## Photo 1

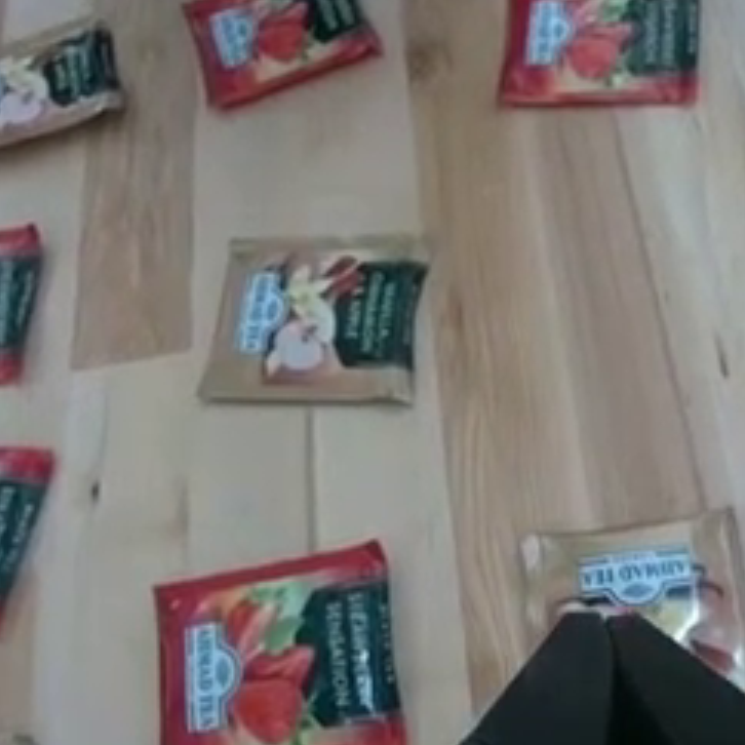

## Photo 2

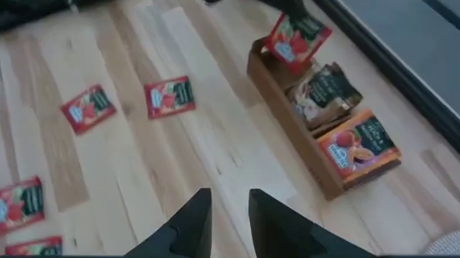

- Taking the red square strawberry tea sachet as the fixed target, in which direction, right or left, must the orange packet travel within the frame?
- Left
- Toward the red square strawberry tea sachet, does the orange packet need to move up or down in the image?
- Up
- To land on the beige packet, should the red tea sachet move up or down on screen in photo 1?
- Up
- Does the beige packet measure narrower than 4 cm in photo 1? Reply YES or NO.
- NO
